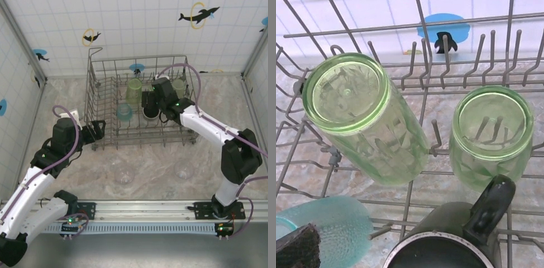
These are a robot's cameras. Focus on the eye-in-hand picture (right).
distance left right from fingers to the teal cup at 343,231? The left/right gap between the gripper fingers and the teal cup at 343,231 measures 8.1 cm left.
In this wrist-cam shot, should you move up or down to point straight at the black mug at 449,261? Aiming the end effector at the black mug at 449,261 requires, in the camera image, a move down.
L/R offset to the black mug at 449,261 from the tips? The horizontal offset in the image from the tool tip to the black mug at 449,261 is 0.8 cm right.
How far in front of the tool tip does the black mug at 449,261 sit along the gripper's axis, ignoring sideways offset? The gripper's remaining advance to be level with the black mug at 449,261 is 3.8 cm.
